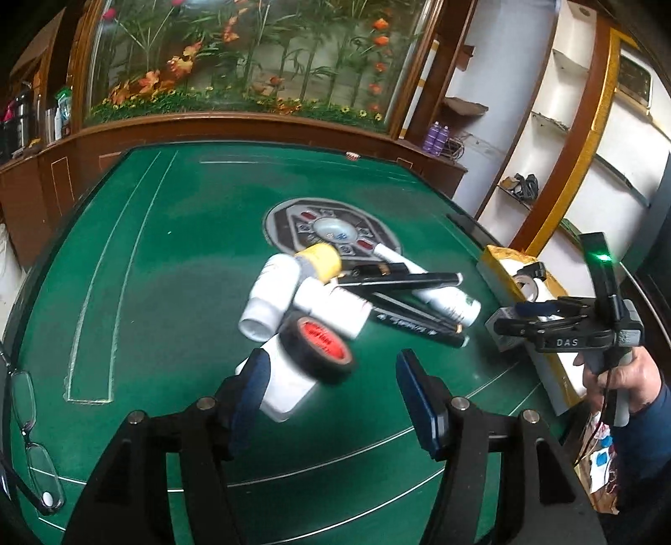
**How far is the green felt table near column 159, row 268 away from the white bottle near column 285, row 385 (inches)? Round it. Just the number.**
7

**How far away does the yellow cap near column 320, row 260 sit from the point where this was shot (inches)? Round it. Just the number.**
9

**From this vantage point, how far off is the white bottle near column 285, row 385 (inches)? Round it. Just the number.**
6

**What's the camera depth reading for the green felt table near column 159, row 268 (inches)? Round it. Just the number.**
9

